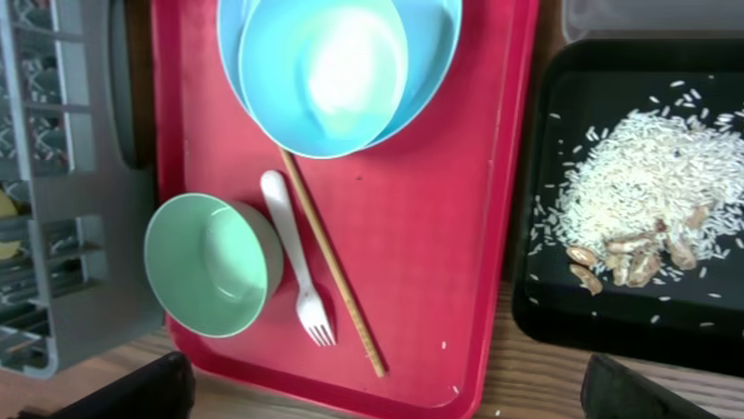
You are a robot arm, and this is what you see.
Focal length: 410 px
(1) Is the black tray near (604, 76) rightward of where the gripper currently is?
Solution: Yes.
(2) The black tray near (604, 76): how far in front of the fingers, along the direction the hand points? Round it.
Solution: The fingertips would come level with the black tray near (604, 76) after a forward move of 8 inches.
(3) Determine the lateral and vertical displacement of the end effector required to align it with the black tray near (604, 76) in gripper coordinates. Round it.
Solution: In the end effector's frame, pointing the fingers straight at the black tray near (604, 76) calls for a shift of 5 inches right and 2 inches up.
